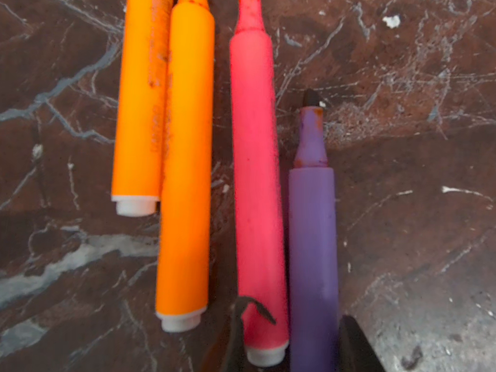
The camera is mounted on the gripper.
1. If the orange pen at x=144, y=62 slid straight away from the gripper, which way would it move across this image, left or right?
left
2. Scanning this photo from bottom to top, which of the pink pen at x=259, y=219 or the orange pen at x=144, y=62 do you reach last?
the orange pen
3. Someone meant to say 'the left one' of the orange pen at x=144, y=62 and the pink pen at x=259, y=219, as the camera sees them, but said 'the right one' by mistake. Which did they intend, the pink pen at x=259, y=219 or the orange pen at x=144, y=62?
the orange pen
